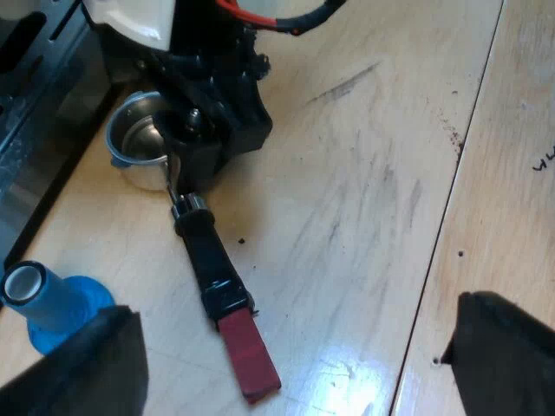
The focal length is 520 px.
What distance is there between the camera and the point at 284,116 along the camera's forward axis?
38.9 cm

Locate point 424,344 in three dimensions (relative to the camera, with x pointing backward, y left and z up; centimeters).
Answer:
(-31.0, -8.2, -7.2)

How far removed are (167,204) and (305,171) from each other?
9.8cm

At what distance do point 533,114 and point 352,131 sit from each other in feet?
0.424

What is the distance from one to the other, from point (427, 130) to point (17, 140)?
0.885 ft

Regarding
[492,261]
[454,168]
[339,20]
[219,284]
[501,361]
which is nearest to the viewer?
[501,361]

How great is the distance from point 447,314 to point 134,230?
0.207m

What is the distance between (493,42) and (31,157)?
1.125 feet

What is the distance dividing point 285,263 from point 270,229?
0.027 metres

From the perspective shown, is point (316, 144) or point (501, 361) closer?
point (501, 361)

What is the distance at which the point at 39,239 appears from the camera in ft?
1.149

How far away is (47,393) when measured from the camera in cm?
8.2

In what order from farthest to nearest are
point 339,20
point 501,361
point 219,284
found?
1. point 339,20
2. point 219,284
3. point 501,361

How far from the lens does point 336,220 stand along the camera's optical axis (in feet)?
1.144

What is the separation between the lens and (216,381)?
1.004 ft

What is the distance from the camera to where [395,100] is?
391 mm

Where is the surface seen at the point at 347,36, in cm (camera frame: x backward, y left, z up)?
(-42.1, -5.0, 14.7)

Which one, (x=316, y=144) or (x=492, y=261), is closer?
(x=492, y=261)

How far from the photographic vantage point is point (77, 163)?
0.374m

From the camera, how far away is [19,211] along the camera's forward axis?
12.54 inches

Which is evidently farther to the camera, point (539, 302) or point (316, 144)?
point (316, 144)

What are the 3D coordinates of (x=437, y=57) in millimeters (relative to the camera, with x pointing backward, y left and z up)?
(-407, -118, 126)

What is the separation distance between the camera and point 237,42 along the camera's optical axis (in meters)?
0.246
